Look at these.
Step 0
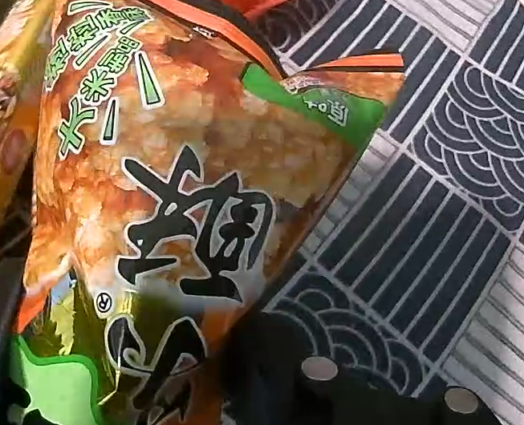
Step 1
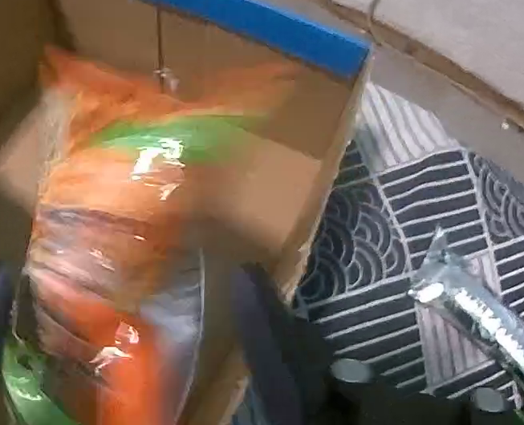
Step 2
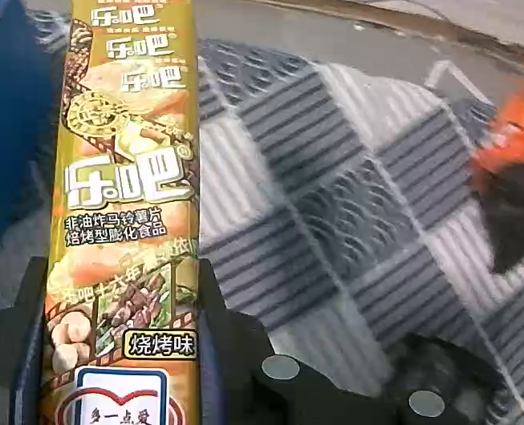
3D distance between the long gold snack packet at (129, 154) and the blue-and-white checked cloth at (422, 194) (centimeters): 27.8
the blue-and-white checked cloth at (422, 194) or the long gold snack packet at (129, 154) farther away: blue-and-white checked cloth
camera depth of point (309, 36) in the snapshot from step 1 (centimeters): 24.5
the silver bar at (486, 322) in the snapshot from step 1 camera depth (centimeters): 28.3
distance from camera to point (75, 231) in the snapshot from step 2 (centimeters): 10.3
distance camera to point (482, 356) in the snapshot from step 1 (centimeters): 30.3
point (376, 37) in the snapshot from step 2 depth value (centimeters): 88.0
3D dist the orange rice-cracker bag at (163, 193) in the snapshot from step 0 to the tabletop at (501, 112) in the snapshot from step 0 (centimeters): 22.4
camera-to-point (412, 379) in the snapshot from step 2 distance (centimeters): 27.4
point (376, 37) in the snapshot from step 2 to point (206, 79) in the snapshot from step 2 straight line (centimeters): 63.3
